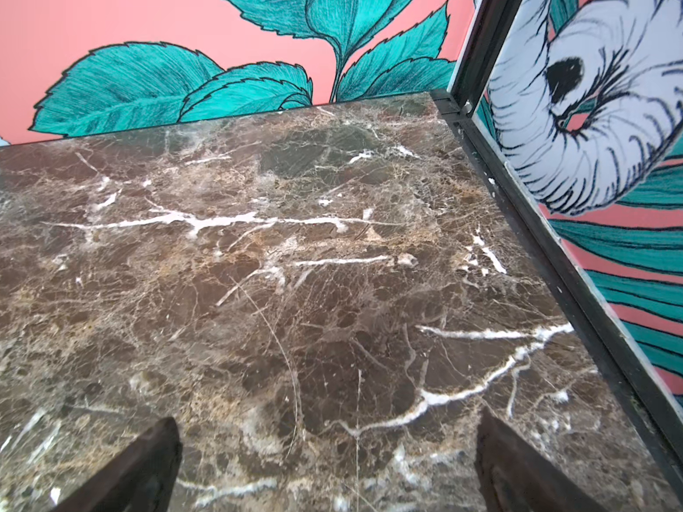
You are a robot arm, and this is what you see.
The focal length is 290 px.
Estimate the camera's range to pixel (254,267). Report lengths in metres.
0.245
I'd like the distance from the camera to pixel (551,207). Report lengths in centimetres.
34.4
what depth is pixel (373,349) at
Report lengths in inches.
8.5
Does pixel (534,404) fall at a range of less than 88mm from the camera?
no
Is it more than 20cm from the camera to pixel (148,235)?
yes
